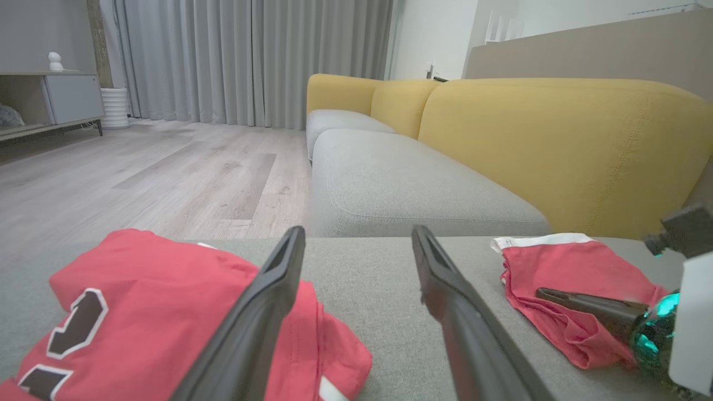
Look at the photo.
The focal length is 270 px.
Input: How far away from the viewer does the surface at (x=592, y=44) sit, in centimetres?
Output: 92.8 cm
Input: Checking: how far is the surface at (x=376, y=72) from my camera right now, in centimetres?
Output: 336.5 cm
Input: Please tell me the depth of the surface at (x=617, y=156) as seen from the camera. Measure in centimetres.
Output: 58.3 cm
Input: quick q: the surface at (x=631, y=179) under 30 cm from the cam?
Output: no
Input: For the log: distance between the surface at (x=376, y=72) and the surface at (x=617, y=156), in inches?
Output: 127.5 in
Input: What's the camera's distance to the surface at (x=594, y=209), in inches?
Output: 24.9 in
